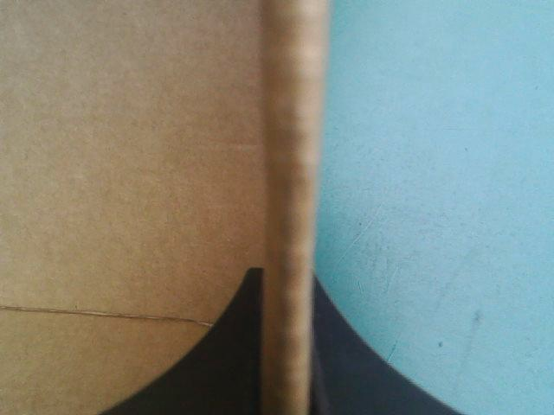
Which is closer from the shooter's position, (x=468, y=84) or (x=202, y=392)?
(x=202, y=392)

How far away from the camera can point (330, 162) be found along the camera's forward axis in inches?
15.91

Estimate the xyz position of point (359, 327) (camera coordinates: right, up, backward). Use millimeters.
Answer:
(71, -119, -364)

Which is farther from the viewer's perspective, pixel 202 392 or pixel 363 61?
pixel 363 61

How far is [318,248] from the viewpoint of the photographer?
0.386 meters

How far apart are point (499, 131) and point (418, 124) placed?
0.228ft

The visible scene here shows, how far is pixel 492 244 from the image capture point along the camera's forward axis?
0.366m

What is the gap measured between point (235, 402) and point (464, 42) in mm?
437

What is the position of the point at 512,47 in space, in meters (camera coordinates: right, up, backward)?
(0.223, 0.133, -0.408)

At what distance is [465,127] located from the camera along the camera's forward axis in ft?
1.297

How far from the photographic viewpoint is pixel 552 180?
37.2cm

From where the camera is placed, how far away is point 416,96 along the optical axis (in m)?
0.410

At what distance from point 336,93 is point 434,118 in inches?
3.73

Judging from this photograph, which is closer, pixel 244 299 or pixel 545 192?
pixel 244 299

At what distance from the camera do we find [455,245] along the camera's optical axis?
1.213ft

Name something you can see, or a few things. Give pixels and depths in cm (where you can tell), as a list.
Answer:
- box (131, 156)
- teal-green cover (433, 173): 38.9 cm

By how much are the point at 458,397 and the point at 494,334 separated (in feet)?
0.190

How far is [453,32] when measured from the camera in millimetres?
421
